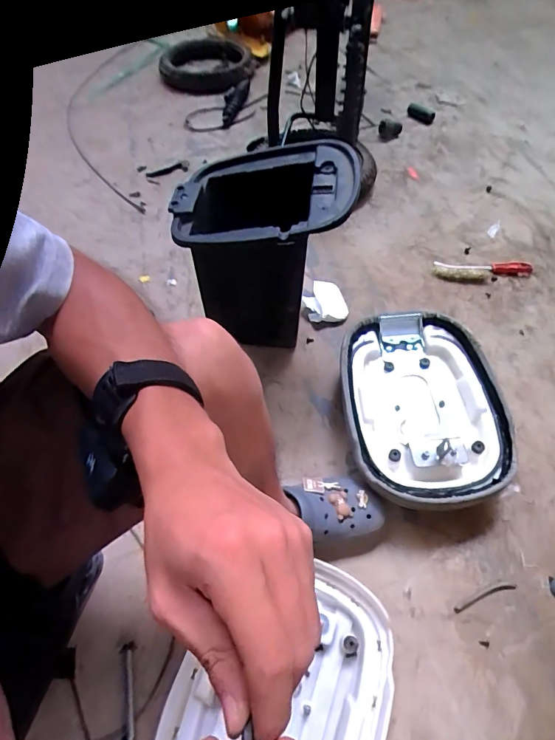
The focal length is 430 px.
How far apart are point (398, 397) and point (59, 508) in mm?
567

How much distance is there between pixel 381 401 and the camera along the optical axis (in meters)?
0.765

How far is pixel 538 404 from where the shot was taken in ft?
2.748

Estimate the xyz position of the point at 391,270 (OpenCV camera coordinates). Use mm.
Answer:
(264, -230, 995)

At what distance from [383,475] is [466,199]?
0.774 m

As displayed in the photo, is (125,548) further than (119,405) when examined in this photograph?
Yes

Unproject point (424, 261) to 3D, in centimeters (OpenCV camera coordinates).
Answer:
(34.5, -25.5, 100.8)

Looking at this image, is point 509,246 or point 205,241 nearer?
point 205,241

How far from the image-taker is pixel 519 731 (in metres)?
0.569

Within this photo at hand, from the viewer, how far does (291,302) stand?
2.577ft

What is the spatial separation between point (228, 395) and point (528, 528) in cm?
62.1

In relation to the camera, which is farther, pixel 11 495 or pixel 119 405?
pixel 11 495

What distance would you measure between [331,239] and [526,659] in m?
0.894

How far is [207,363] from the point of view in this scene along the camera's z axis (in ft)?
1.165

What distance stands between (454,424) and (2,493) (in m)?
0.658

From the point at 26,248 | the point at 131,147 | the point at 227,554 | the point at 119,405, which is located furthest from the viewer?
the point at 131,147

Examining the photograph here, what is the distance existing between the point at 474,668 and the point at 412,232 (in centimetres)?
86.1

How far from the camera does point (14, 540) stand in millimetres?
405

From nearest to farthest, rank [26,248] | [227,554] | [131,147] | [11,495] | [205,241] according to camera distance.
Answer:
1. [227,554]
2. [26,248]
3. [11,495]
4. [205,241]
5. [131,147]

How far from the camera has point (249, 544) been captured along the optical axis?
0.594ft

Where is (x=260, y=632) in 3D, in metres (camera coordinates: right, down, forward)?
(-0.006, 0.102, 0.167)

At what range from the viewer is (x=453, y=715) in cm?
58.0

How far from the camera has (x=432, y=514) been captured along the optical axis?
730 mm
